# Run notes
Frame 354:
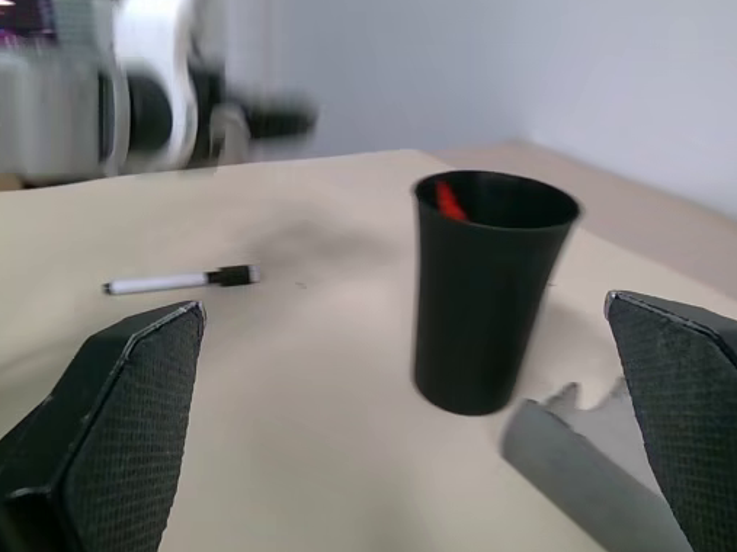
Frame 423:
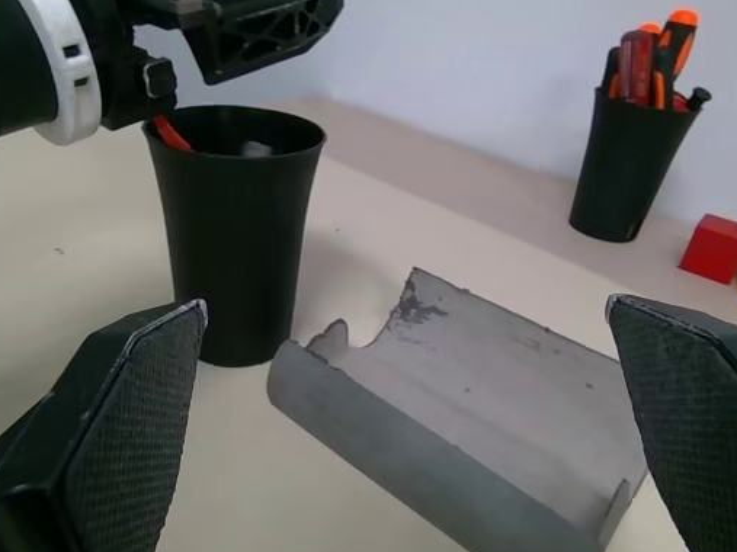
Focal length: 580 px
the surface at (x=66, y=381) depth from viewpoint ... 6.5 cm
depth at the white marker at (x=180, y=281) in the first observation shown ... 39.8 cm
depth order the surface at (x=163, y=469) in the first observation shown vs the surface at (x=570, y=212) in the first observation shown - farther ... the surface at (x=570, y=212) in the first observation shown
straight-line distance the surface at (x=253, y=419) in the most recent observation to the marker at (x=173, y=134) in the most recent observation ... 12.9 cm
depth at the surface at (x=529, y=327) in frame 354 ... 28.0 cm
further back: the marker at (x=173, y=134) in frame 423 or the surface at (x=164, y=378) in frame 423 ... the marker at (x=173, y=134) in frame 423
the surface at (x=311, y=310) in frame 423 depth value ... 34.1 cm
